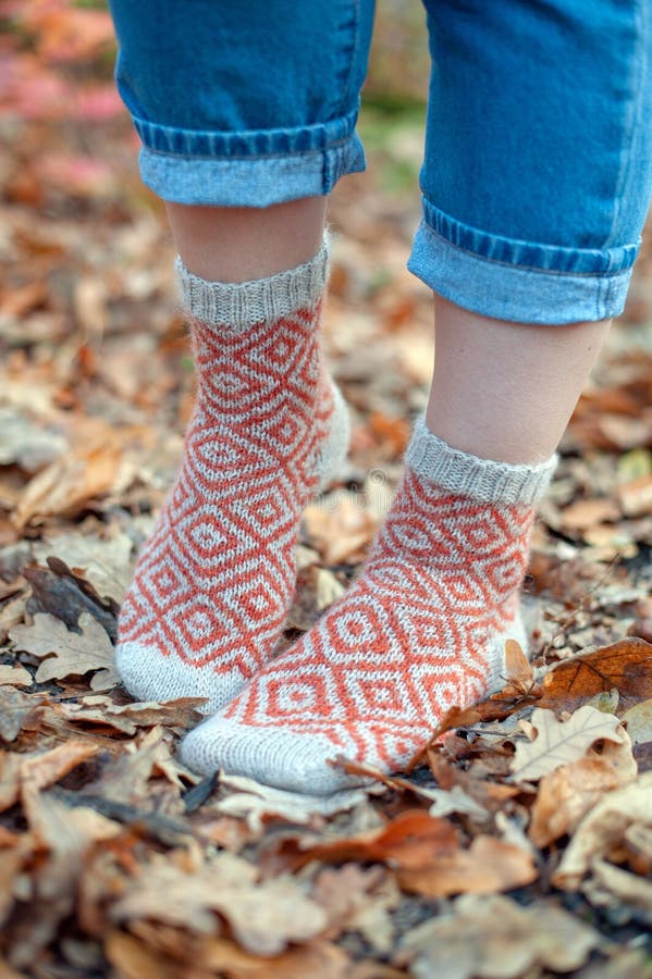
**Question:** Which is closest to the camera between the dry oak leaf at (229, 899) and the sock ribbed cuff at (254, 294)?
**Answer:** The dry oak leaf is nearer the lens.

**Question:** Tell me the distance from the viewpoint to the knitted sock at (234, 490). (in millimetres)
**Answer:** It's roughly 895 mm from the lens.

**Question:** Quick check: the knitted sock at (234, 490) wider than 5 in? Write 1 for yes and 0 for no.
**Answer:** 0

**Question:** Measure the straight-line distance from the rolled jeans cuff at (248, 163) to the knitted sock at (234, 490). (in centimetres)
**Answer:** About 21.9 cm apart.

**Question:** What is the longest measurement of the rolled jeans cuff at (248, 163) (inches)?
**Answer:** That's around 4.6 in.

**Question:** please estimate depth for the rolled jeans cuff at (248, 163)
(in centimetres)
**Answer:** 75.8 cm.

